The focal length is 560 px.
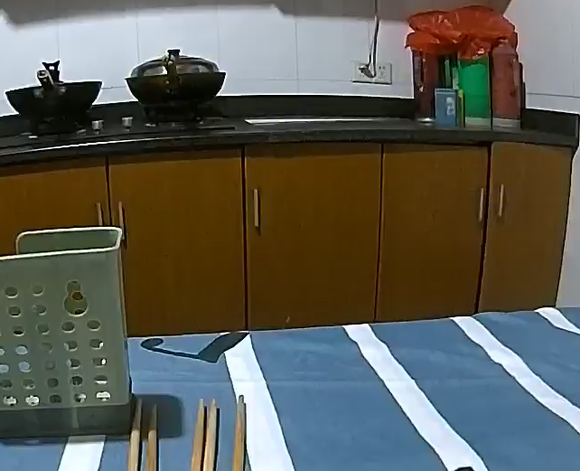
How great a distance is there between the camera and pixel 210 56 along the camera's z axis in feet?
6.721

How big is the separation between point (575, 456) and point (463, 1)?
89.75 inches

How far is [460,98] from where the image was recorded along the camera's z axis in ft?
6.679

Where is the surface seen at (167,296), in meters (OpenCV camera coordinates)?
(-0.366, 0.179, 1.628)

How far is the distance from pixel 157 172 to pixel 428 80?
1182 mm

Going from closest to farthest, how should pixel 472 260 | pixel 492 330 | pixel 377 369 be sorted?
pixel 377 369 → pixel 492 330 → pixel 472 260

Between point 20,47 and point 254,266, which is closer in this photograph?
point 254,266

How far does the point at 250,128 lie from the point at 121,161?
1.309ft

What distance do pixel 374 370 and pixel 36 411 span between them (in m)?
0.302

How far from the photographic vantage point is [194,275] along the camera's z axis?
64.25 inches

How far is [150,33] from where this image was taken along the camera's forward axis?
1.978 metres

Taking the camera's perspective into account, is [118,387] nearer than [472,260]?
Yes

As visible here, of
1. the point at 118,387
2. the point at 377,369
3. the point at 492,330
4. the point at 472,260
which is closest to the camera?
the point at 118,387

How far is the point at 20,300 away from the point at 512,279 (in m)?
1.840

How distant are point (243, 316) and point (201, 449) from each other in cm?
134.5

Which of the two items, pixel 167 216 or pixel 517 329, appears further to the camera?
pixel 167 216

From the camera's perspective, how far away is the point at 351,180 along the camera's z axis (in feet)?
5.497

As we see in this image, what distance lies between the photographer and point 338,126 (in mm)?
1742

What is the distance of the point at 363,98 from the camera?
2.216 m

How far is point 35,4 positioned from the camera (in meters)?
1.845

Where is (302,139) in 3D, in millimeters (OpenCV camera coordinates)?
(39, -281, 1615)

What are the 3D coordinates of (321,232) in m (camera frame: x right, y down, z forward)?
(0.095, -0.009, 1.694)

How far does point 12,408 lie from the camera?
0.364 metres
